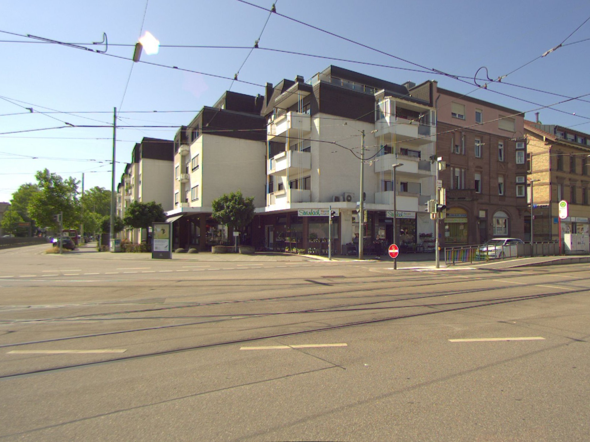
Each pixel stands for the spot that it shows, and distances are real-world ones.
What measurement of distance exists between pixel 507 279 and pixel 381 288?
5.18 meters

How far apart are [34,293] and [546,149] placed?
163ft

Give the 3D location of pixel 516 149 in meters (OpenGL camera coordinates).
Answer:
(23.94, 7.42, -38.24)

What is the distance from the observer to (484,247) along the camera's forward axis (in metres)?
20.3

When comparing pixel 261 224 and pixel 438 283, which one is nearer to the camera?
pixel 438 283

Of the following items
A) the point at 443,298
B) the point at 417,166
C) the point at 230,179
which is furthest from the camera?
the point at 230,179

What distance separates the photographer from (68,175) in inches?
1993

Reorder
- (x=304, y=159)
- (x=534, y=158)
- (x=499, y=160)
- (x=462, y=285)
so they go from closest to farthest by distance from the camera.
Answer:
1. (x=462, y=285)
2. (x=304, y=159)
3. (x=499, y=160)
4. (x=534, y=158)

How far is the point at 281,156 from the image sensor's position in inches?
1088

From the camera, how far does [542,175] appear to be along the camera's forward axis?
42.2m

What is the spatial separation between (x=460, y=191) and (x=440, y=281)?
77.9 ft

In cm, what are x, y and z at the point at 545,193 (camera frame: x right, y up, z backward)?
(2976, 319, -4192)

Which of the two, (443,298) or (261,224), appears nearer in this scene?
(443,298)

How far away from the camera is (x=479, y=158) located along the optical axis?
1398 inches

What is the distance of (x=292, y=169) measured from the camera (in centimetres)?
2862

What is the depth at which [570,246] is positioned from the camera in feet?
78.9

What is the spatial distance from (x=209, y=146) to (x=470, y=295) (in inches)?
1108

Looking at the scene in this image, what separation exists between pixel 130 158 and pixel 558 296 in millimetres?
49925

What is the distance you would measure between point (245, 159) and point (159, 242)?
42.1 ft

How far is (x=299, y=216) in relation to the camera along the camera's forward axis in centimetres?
3046

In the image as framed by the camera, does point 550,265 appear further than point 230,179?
No

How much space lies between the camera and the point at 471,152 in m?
34.9

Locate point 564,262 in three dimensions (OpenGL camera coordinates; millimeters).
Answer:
(14803, -2188, -19321)
